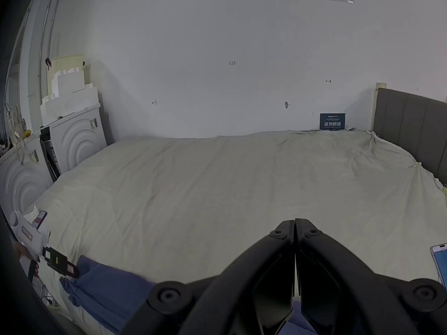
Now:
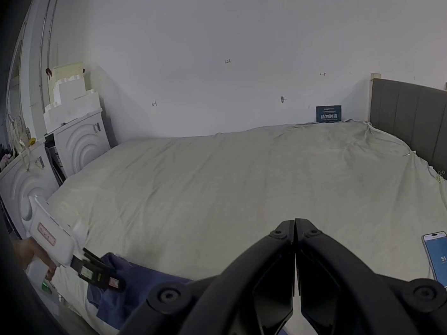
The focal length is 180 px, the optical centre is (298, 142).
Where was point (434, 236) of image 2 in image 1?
[441, 247]
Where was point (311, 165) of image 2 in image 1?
[318, 174]
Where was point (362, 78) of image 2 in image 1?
[367, 87]
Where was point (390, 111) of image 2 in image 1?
[395, 122]
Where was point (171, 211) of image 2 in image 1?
[172, 218]
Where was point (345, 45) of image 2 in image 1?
[351, 53]
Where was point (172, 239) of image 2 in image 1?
[174, 249]
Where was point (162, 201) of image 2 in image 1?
[162, 207]
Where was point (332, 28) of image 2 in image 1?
[340, 36]
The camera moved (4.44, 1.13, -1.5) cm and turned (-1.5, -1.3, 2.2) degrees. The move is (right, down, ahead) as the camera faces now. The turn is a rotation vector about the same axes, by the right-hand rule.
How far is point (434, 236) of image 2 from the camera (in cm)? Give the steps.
In image 1: (441, 247)
Lens distortion: too large to triangulate
Depth: about 32.3 cm
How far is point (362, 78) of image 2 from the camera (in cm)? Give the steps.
In image 1: (367, 87)
Lens distortion: too large to triangulate
Depth: about 114.5 cm
